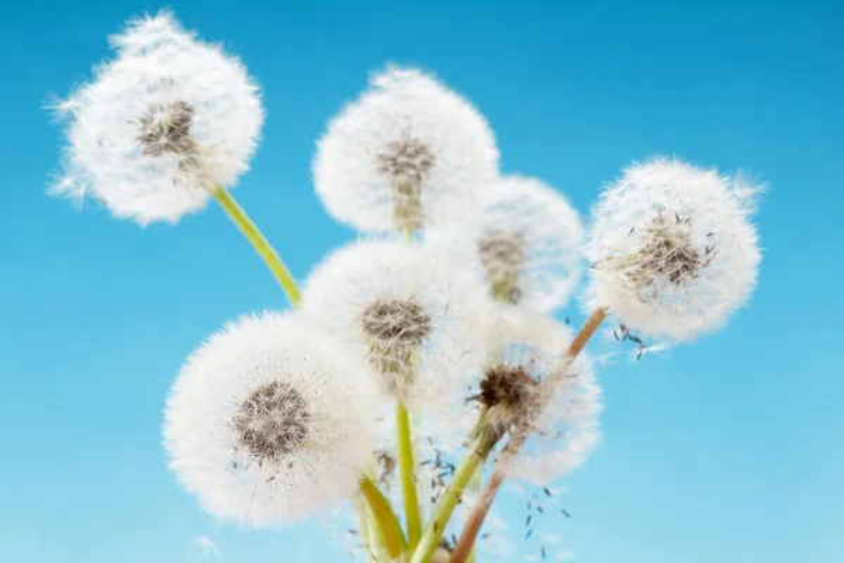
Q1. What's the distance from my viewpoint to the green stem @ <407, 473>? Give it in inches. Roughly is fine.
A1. Around 14 inches.

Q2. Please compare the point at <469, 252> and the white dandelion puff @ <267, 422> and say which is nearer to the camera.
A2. Pretty sure it's the white dandelion puff @ <267, 422>.

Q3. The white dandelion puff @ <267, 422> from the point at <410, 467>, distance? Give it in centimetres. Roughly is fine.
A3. Close to 5 centimetres.

